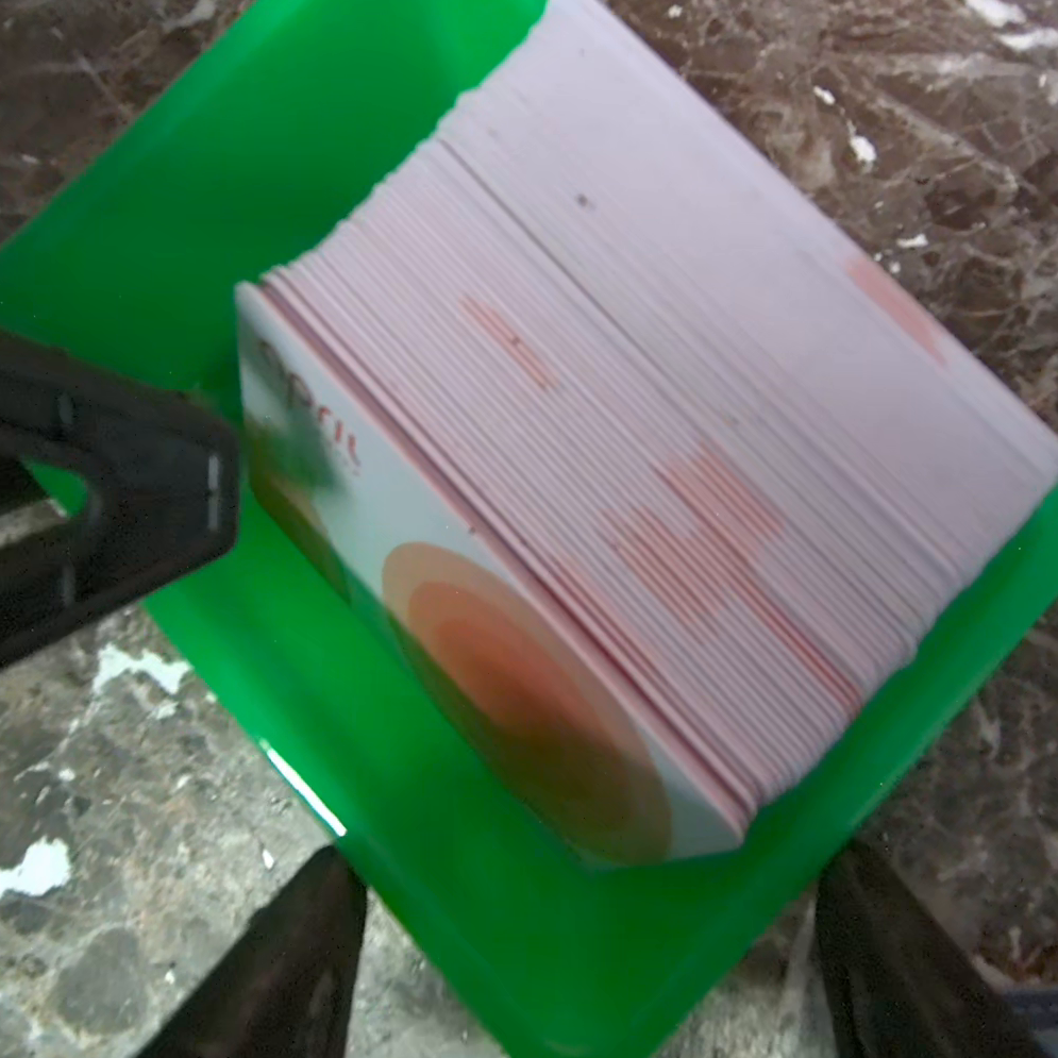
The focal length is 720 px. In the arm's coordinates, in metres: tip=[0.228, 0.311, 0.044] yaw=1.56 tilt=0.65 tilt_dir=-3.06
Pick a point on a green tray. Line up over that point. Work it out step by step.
Green tray: at (192, 174)
Where the gripper would land: (600, 809)
Offset right in the image ≈ -0.060 m
Offset up in the image ≈ 0.091 m
Image right, in the arm's axes = (cos(yaw), sin(yaw)) = (cos(1.56), sin(1.56)) = (0.011, 1.000)
Image up, in the arm's axes = (-sin(yaw), cos(yaw)) = (-1.000, 0.011)
Move = offset right × image right + offset up × image up = -0.060 × (0.011, 1.000) + 0.091 × (-1.000, 0.011) = (-0.092, -0.059) m
Target = tip + move = (0.228, 0.311) + (-0.092, -0.059) = (0.136, 0.252) m
Distance to move = √((-0.092)² + (-0.059)²) = 0.109 m
Already lined up (within 0.02 m)? 0.109 ≥ 0.02, so no
